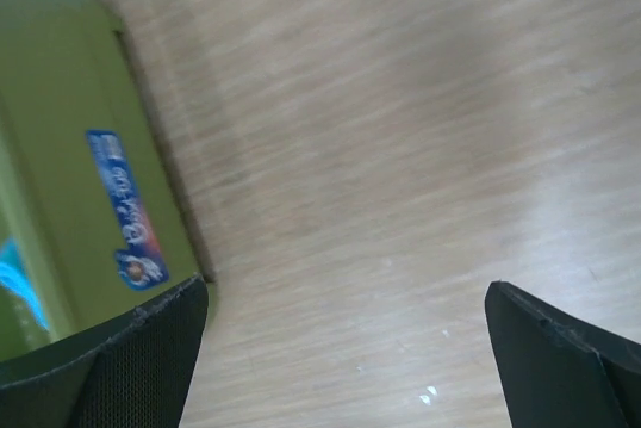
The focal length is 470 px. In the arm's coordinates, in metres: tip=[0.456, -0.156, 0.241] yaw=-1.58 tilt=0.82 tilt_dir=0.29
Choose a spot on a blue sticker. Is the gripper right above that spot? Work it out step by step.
Blue sticker: pixel (128, 211)
Going straight down, the gripper lands at: (439, 225)
Error right in the image ≈ -0.203 m
Error up in the image ≈ 0.012 m
Image right, in the arm's axes = (cos(yaw), sin(yaw)) = (cos(-1.58), sin(-1.58)) = (-0.009, -1.000)
Image up, in the arm's axes = (-sin(yaw), cos(yaw)) = (1.000, -0.009)
Move = error right * image right + error up * image up = -0.203 * (-0.009, -1.000) + 0.012 * (1.000, -0.009) = (0.014, 0.203) m
Goal = tip + move = (0.456, -0.156) + (0.014, 0.203) = (0.470, 0.047) m
Distance to move = sqrt(0.014^2 + 0.203^2) = 0.203 m
Lined up (within 0.02 m)? 0.203 >= 0.02, so no
